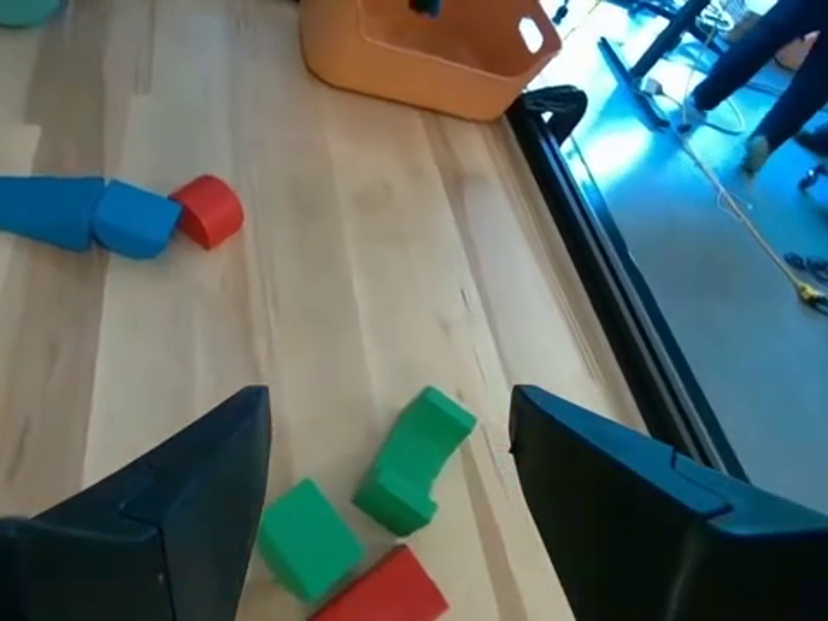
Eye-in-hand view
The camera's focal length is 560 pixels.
How far in front of the tool tip does the red wedge at [388, 585] sit along the tool axis, ignoring sideways offset (cm)? Digits only. 7.5
Looking at the wrist camera feed, what's the up/down separation between the red wedge at [388, 585] and the gripper's pointing line (cm)? Digits only. Use signs: + is down. +12.4
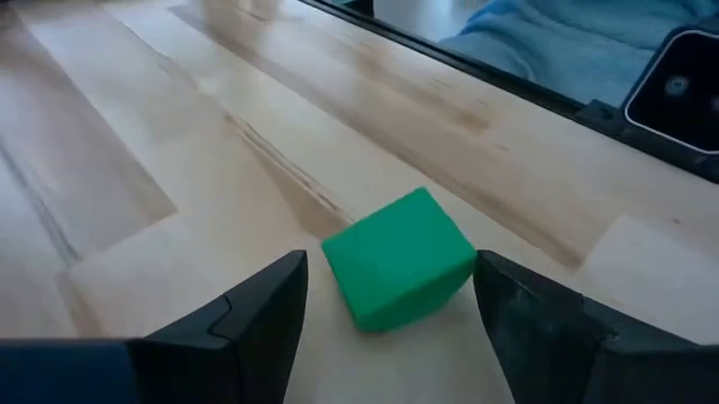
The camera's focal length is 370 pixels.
Looking at the wrist camera feed, what's the up/down separation between the block and the gripper's pointing line (cm)? Digits only. Positive means down. -0.6
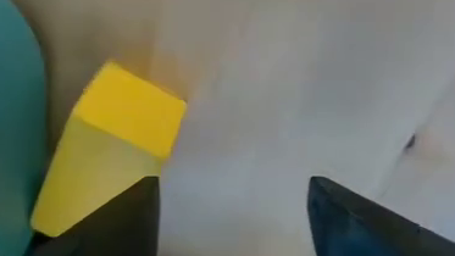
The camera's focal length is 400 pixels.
Looking at the wrist camera feed, what's the up/down separation between the yellow block at [105, 163] and the gripper's pointing line (cm)? Digits only. Use signs: + is down. -0.6
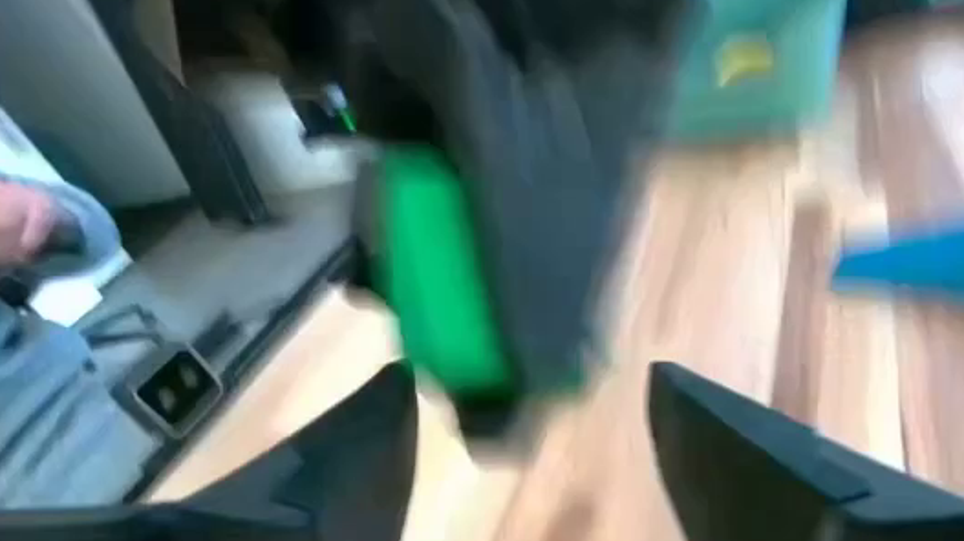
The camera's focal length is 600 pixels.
Looking at the wrist camera feed, what's the up/down separation between the green block at [434, 293] and the gripper's pointing line (cm)? Digits only. Use signs: + is down. -2.3
